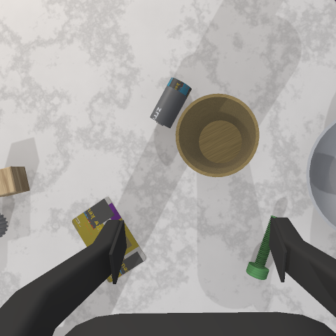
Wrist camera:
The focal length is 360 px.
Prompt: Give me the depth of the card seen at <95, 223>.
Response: 42.8 cm

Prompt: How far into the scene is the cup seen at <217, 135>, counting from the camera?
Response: 39.9 cm

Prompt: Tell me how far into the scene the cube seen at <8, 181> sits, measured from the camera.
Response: 41.7 cm

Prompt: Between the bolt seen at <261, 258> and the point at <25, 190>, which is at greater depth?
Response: the point at <25, 190>

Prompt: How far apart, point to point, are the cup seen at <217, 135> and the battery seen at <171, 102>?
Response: 6.3 cm

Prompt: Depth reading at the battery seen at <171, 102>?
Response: 38.7 cm

